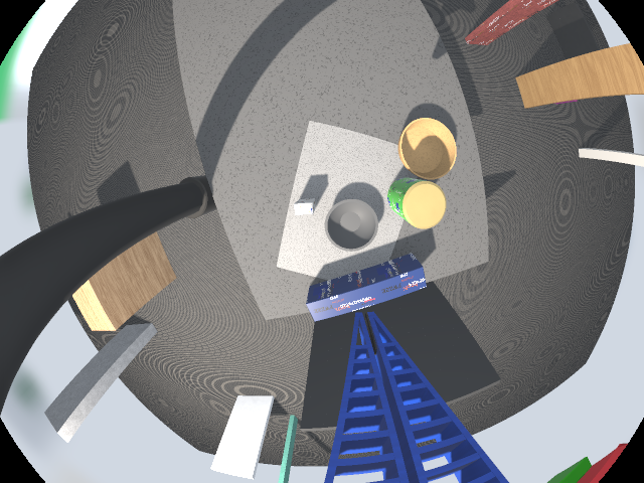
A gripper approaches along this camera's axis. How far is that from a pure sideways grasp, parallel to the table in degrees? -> 71 degrees
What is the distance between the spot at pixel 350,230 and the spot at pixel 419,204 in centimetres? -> 15.9 cm
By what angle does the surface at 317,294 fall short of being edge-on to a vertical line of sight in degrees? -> 0 degrees
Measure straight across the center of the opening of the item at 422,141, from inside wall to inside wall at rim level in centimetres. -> 10.5 cm
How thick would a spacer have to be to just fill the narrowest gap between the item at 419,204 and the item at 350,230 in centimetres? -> 3.3 cm
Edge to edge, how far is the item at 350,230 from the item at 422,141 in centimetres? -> 9.5 cm
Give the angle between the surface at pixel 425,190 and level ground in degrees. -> 0 degrees
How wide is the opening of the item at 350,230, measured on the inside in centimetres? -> 8.8 cm
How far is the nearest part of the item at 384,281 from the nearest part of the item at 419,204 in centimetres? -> 8.3 cm
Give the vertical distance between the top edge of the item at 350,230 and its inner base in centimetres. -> 3.0 cm
